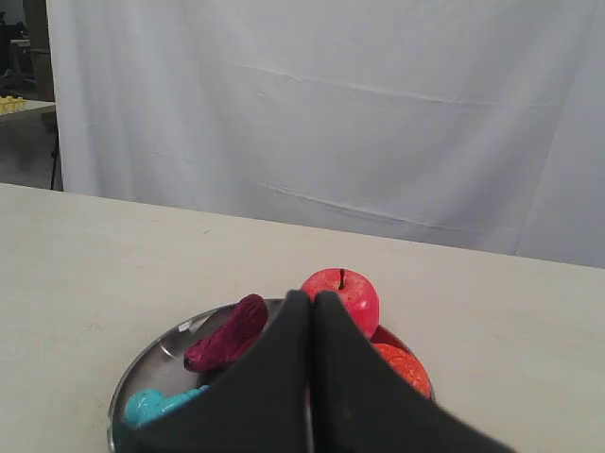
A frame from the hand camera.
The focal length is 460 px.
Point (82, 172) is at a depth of 1.190 m.
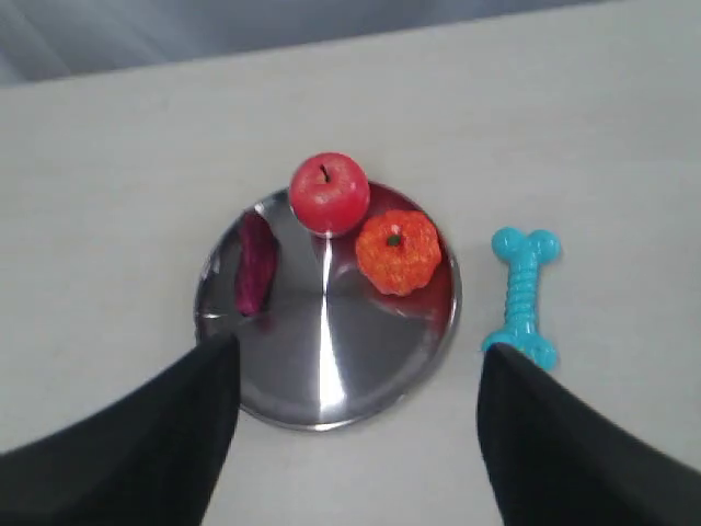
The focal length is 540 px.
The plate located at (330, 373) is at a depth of 0.498 m.
